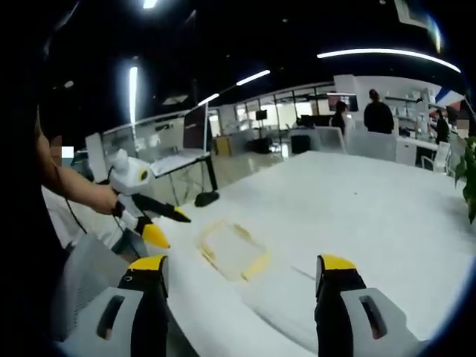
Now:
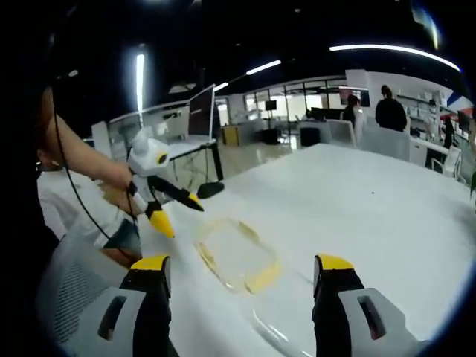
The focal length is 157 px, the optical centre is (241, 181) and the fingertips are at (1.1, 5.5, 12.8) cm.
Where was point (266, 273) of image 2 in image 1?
[259, 264]
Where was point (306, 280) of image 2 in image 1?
[298, 270]
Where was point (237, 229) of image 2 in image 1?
[233, 230]
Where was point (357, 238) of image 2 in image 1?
[344, 235]
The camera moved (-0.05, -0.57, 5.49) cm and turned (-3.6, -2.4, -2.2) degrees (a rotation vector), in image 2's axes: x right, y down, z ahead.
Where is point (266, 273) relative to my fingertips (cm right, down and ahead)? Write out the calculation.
Same point in image 1: (259, 264)
Lens distortion: too large to triangulate
Depth by eye ~ 22.2 cm
Right of the camera ~ 4.0 cm
Down from the camera ~ 15.0 cm
Offset = (right, down, depth) - fingertips = (4.0, 15.0, 22.2) - (1.1, 5.5, 12.8) = (2.9, 9.5, 9.4) cm
Between the fingers? no
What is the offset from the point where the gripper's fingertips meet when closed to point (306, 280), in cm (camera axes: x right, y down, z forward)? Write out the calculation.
Same point in image 1: (298, 270)
Lens distortion: too large to triangulate
Depth by eye ~ 19.4 cm
Right of the camera ~ 10.2 cm
Down from the camera ~ 15.4 cm
Offset = (right, down, depth) - fingertips = (10.2, 15.4, 19.4) - (1.1, 5.5, 12.8) = (9.1, 9.9, 6.6) cm
Between the fingers? no
